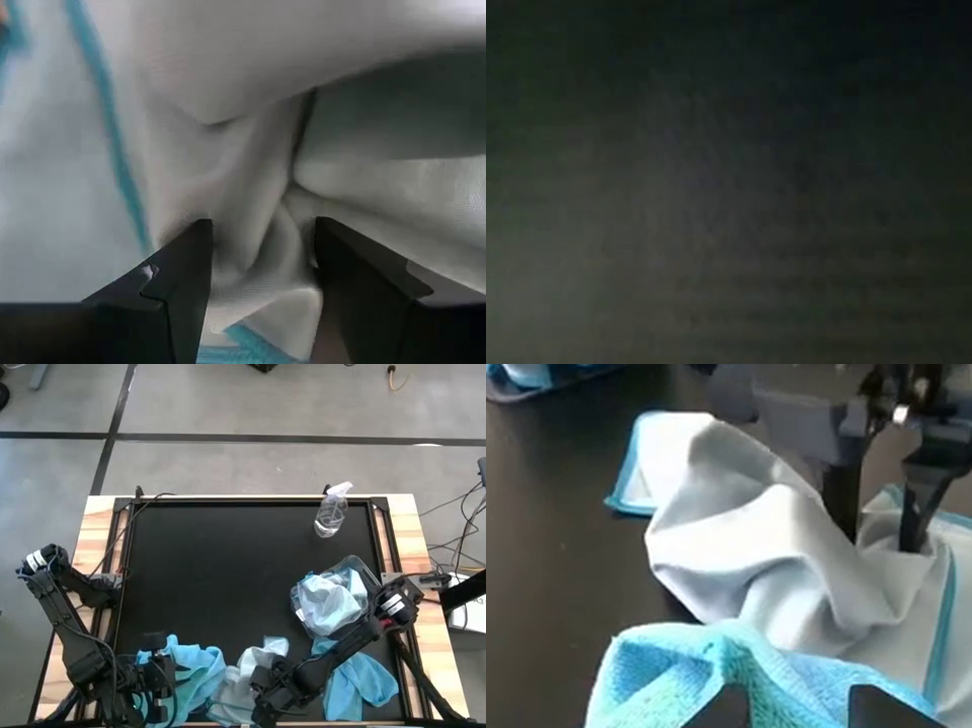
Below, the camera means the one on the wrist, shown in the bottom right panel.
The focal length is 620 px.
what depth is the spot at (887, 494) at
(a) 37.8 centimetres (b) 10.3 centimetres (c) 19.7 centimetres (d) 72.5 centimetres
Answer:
(a)
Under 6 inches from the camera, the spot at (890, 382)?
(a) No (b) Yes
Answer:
(a)
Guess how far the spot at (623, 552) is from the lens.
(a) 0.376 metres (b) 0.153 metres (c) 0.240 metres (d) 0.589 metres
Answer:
(a)
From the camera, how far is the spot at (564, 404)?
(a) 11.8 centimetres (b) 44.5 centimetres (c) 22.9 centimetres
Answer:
(b)
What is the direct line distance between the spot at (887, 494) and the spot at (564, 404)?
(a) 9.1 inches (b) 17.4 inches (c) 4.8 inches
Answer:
(a)
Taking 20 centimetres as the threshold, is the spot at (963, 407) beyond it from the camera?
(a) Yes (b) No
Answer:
(a)
